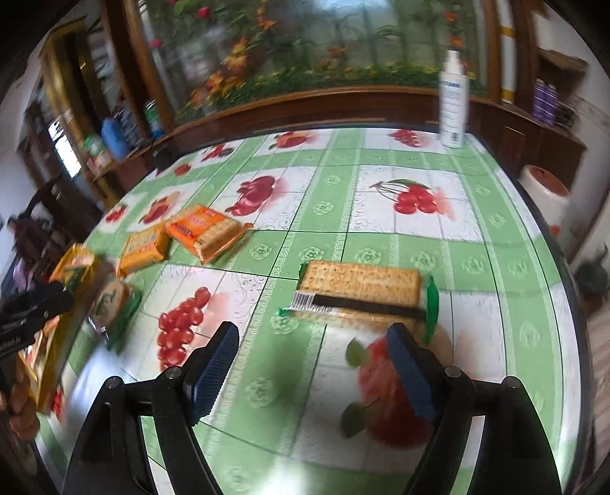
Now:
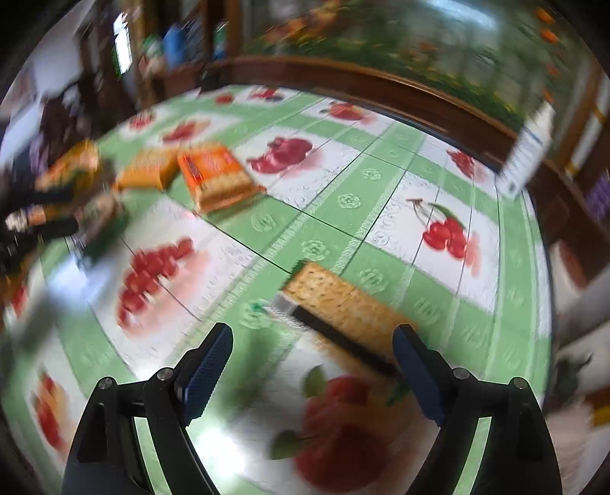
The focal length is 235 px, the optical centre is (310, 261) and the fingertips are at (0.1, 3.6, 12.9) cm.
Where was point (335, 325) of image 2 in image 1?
[351, 296]
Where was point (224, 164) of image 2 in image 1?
[209, 218]
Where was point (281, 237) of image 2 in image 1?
[280, 256]
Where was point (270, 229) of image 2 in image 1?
[268, 253]
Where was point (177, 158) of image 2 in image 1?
[166, 228]
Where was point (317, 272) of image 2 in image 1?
[319, 265]
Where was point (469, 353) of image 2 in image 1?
[475, 279]
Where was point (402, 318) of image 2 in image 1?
[403, 270]
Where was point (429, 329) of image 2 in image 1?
[432, 273]
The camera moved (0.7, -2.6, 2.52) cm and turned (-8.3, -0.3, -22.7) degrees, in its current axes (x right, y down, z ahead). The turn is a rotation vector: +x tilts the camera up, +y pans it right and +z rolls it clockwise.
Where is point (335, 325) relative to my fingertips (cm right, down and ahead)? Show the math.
Match in image 1: (351, 296)
Lens distortion: small
Corrected for the turn = (351, 296) rotated by (8.3, 0.3, 22.7) degrees = (342, 276)
Parallax in y = 276 - 325 = -49 px
Pixels from centre = 276 - 261 = 15 px
Depth = (focal length * move down - pixels from centre * move ahead) / parallax = (235 * (-2.6) - 15 * 2.52) / (-49) = (-611 - 37.8) / (-49) = -648.8 / (-49) = 13.2 cm
Right of the camera = (x - centre x) * depth / focal length = (335 - 310) * 13.2 / 235 = 1.4 cm
Down from the camera = (y - centre y) * depth / focal length = (325 - 261) * 13.2 / 235 = 3.6 cm
From the fingertips = (right, down, depth) - fingertips = (1.4, 3.6, 13.2) - (0.1, 3.6, 12.9) = (1.3, 0.0, 0.3) cm
If I closed now, would that point be between the fingertips? yes
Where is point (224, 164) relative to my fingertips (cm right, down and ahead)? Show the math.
Match in image 1: (209, 218)
Lens distortion: too large to triangulate
Depth by eye ≈ 20.5 cm
Right of the camera ≈ -8.4 cm
Down from the camera ≈ -9.5 cm
From the fingertips = (right, down, depth) - fingertips = (-8.4, -9.5, 20.5) - (0.1, 3.6, 12.9) = (-8.5, -13.1, 7.6) cm
If I closed now, would that point be between the fingertips? no
